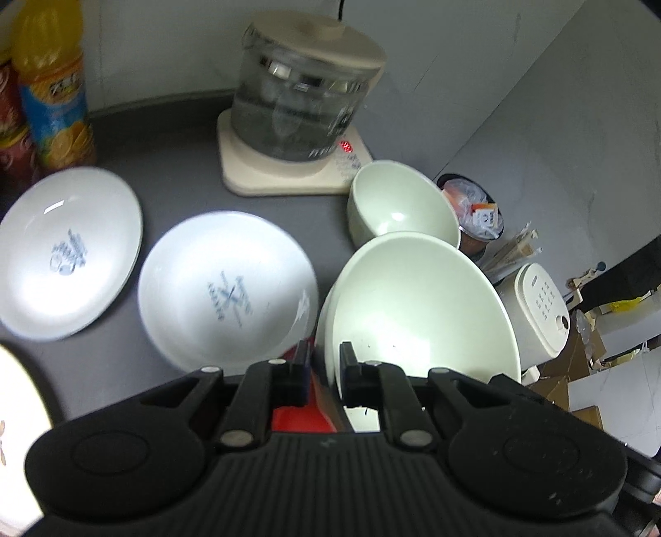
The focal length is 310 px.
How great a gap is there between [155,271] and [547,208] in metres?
0.926

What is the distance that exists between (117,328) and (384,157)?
722 mm

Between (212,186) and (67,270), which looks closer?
(67,270)

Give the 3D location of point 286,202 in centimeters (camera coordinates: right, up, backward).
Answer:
(-5.3, 9.2, -37.8)

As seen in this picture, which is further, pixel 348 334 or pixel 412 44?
pixel 412 44

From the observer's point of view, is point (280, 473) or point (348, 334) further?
point (348, 334)

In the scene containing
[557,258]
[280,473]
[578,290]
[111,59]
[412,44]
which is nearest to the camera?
[280,473]

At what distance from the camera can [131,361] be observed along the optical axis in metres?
0.235

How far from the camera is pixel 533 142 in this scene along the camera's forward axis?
2.202 ft

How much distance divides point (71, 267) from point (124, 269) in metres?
0.078

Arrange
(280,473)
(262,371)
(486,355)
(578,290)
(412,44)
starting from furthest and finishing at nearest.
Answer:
(578,290)
(412,44)
(486,355)
(262,371)
(280,473)

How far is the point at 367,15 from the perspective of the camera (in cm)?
34.1

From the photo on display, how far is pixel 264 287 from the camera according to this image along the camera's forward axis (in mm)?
309

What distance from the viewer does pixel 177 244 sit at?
0.275m

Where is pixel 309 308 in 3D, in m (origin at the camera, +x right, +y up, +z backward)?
(-0.018, -0.032, -0.294)

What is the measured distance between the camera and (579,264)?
2.135 feet

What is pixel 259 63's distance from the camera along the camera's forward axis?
241 millimetres

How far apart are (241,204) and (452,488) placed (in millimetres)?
357

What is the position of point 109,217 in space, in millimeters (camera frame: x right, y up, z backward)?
(-234, 62, -265)

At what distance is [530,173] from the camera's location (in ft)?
2.348

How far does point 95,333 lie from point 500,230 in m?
0.862

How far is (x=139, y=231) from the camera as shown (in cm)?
25.6

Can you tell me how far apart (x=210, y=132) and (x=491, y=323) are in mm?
418
